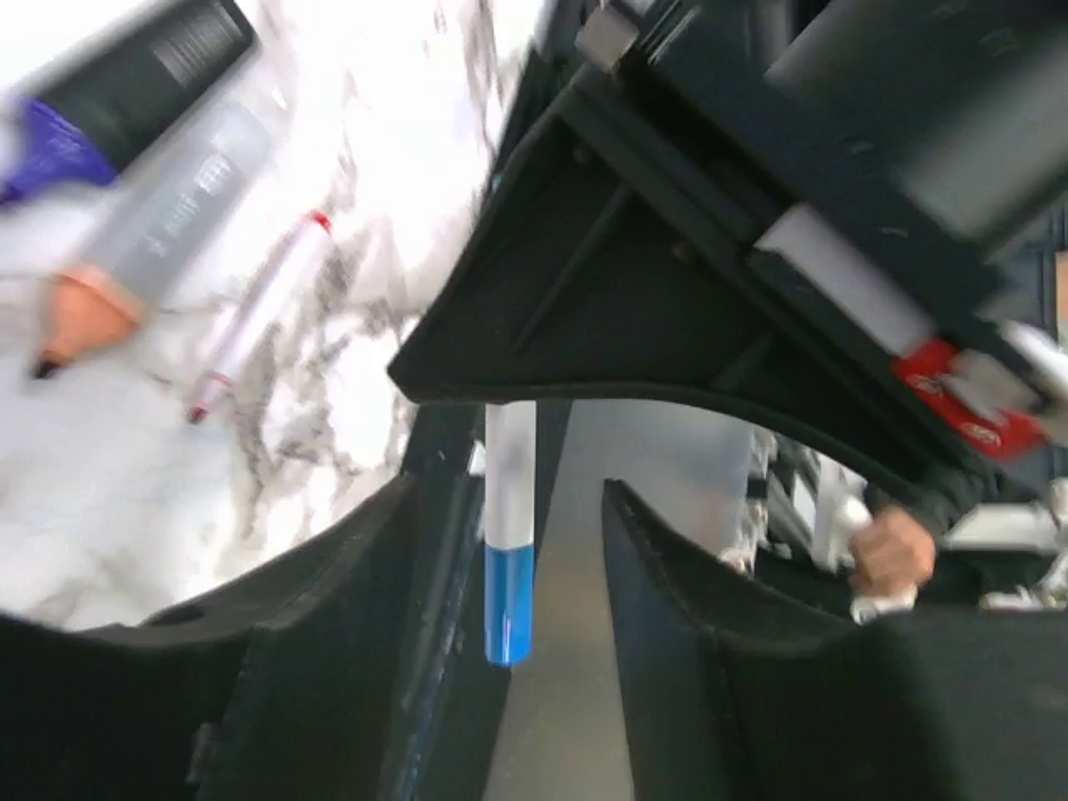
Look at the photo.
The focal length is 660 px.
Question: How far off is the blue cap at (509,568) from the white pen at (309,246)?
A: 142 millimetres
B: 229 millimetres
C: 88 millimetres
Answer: A

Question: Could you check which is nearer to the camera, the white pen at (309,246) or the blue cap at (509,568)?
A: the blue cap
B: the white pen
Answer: A

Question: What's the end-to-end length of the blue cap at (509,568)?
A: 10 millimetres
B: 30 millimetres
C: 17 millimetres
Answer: B

